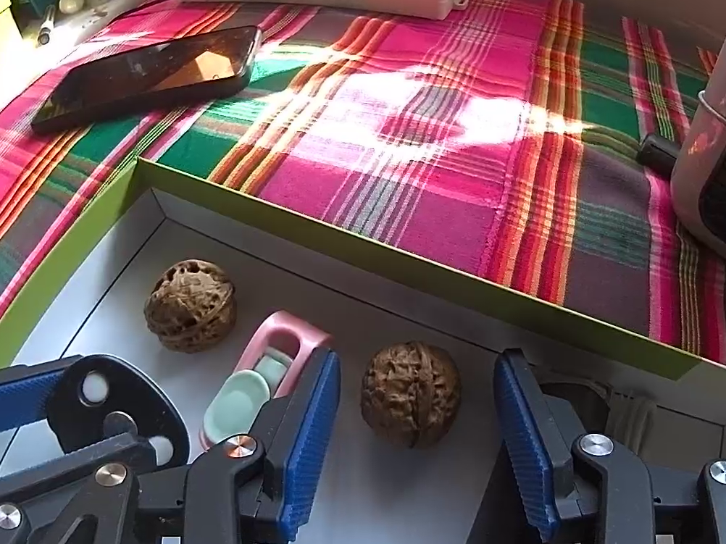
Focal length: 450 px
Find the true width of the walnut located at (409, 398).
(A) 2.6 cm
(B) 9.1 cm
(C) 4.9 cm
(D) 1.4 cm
(A)
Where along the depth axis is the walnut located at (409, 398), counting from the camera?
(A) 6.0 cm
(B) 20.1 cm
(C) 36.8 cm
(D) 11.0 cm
(D)
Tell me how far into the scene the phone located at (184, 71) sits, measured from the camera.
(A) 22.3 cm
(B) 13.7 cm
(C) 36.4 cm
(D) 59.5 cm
(A)
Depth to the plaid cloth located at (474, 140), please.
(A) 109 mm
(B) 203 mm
(B)
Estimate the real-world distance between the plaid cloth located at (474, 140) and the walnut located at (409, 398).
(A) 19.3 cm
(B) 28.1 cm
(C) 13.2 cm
(C)
